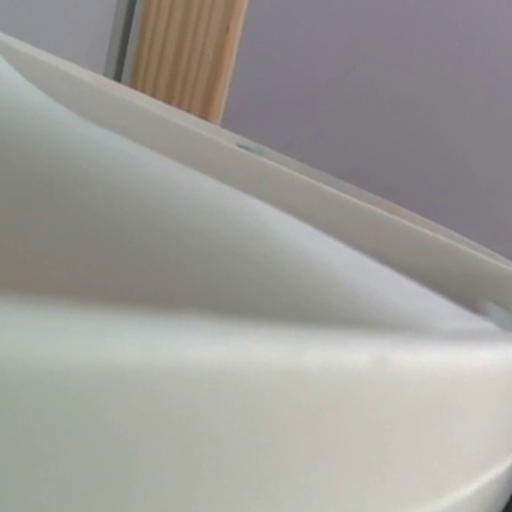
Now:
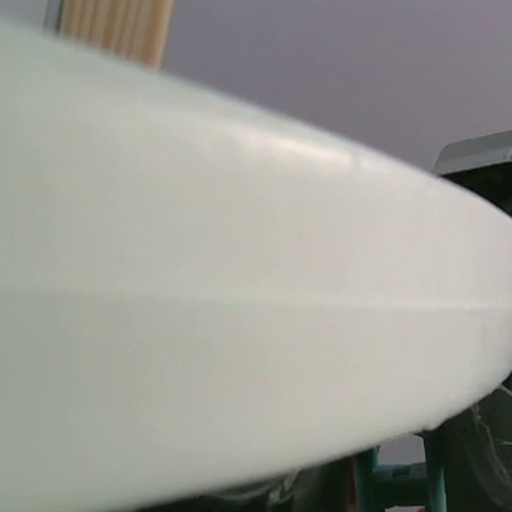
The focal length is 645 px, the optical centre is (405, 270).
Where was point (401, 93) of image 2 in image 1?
[497, 13]
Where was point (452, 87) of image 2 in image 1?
out of view
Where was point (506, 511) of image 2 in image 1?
on the gripper
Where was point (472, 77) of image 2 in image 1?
out of view
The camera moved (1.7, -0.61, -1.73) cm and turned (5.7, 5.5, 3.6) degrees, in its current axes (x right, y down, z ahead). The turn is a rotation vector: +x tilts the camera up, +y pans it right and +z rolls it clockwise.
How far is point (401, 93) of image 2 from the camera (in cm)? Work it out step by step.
Match in image 1: (497, 13)
Lens distortion: small
Without the rotation = (497, 13) rotated by (-5.7, -5.5, -3.6) degrees = (419, 83)
Disparity in x = 419 - 401 = 18 px
Pixels from centre = 419 - 405 = 14 px
Depth = (focal length * move right - pixels from centre * move ahead) / disparity = (645 * 1.7 - 14 * (-1.73)) / 18 = (1096.5 - (-24.22)) / 18 = 1120.72 / 18 = 62.3 cm
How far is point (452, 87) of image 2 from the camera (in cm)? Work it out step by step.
Match in image 1: out of view, so can't triangulate
Depth by eye ~ 61.7 cm
